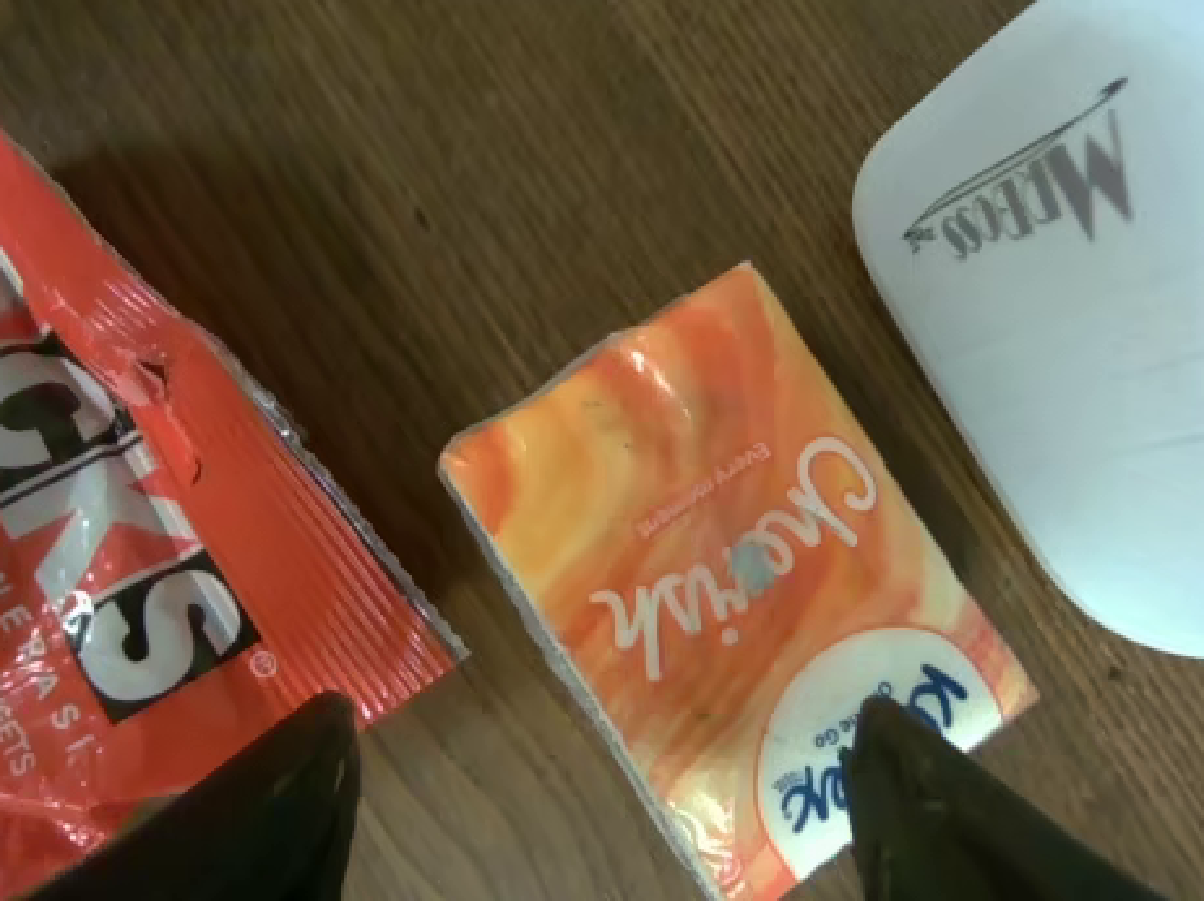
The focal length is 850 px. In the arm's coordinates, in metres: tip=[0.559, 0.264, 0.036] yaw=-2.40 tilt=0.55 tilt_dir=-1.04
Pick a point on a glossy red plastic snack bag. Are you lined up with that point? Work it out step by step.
Glossy red plastic snack bag: pixel (89, 574)
Going straight down, the gripper lands at: (589, 722)
Gap right in the image ~ -0.064 m
Gap up in the image ~ 0.017 m
Image right, in the arm's axes = (cos(yaw), sin(yaw)) = (cos(-2.40), sin(-2.40)) = (-0.737, -0.675)
Image up, in the arm's axes = (-sin(yaw), cos(yaw)) = (0.675, -0.737)
Move = gap right * image right + gap up * image up = -0.064 * (-0.737, -0.675) + 0.017 * (0.675, -0.737) = (0.059, 0.031) m
New position = tip + move = (0.559, 0.264) + (0.059, 0.031) = (0.618, 0.295) m
Length of the move = sqrt(0.059**2 + 0.031**2) = 0.067 m
Lined up (within 0.02 m)? 0.067 >= 0.02, so no
